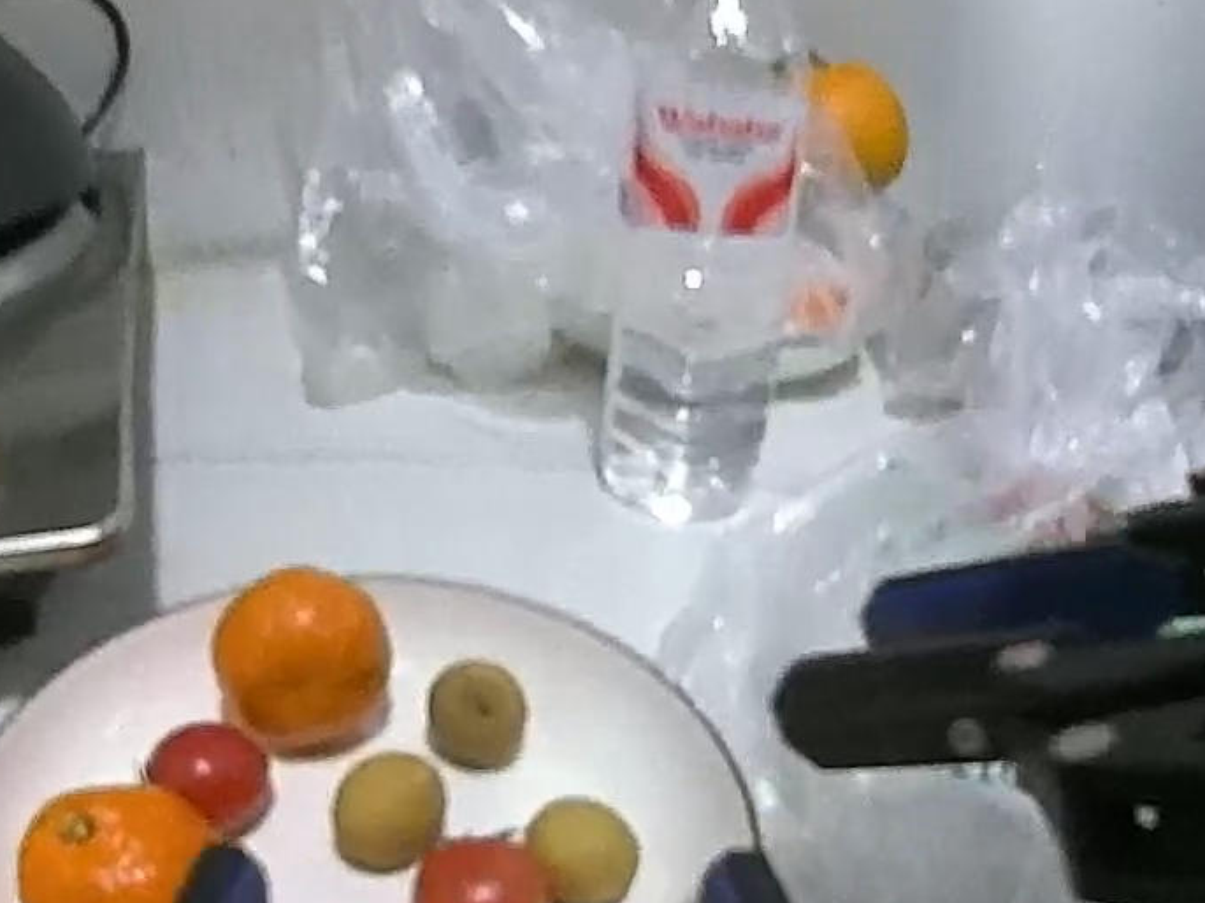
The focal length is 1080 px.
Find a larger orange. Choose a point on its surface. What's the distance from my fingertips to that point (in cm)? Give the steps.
Where the fingertips would meet: at (471, 889), depth ≈ 13.1 cm
Larger orange: at (301, 650), depth ≈ 25.4 cm
Forward = object depth - fingertip depth = 25.4 - 13.1 = 12.3 cm
Right of the fingertips ≈ -4.1 cm
Down from the fingertips ≈ -2.5 cm
Straight-line distance = sqrt(forward^2 + right^2 + down^2) = sqrt(12.3^2 + (-4.1)^2 + (-2.5)^2) = 13.2 cm
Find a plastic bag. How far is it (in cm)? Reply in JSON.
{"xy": [457, 206], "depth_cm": 40.2}
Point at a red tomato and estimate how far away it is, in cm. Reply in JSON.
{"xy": [476, 888], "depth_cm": 21.4}
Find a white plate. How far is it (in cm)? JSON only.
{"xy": [613, 729], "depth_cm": 26.7}
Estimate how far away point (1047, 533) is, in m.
0.353
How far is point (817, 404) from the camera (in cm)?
49.4
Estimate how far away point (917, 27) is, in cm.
65.1
